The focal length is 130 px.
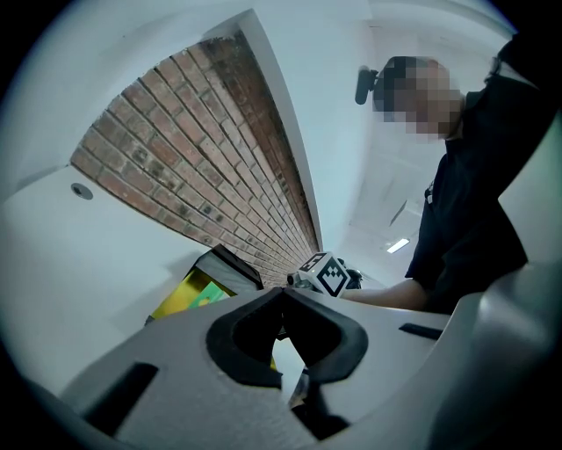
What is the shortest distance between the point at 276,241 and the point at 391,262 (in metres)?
4.460

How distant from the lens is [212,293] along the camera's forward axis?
172 mm

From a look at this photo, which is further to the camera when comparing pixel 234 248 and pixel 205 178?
pixel 234 248

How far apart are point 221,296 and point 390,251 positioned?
15.938 ft

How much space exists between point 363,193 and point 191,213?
3.353 metres

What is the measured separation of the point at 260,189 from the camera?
72.3 cm

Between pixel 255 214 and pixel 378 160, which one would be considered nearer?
pixel 255 214

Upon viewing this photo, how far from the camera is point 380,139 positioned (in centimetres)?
160.9

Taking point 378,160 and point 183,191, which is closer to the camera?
point 183,191

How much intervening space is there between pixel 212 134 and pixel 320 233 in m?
1.460

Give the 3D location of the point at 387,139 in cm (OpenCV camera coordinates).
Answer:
(163.9, -125.9, 152.1)

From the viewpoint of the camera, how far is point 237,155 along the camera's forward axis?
20.83 inches

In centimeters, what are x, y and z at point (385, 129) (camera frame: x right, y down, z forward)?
(155.3, -135.6, 142.5)

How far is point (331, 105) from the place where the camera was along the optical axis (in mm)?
607

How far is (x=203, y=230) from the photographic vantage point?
1.826ft

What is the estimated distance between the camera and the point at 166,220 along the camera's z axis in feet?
1.348

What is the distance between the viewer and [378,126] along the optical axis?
4.785 feet

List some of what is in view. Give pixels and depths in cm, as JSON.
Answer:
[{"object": "ceiling strip light", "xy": [400, 245], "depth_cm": 287.1}]
